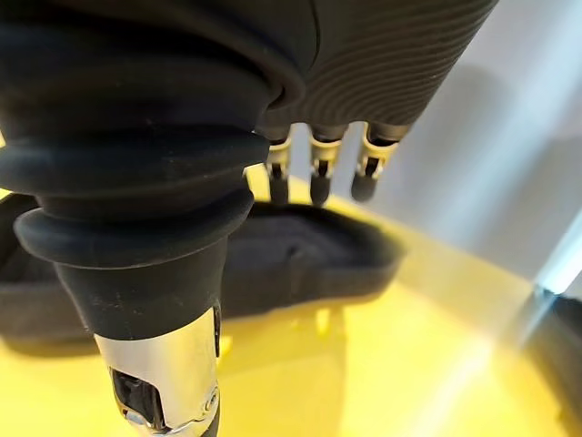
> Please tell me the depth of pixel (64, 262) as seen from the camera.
2.2in
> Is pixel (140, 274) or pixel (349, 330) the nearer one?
Pixel (140, 274)
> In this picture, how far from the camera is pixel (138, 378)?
2.9in
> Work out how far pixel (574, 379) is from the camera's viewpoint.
7.8in
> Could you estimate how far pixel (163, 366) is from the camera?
2.9in
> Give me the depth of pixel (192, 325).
3.0in
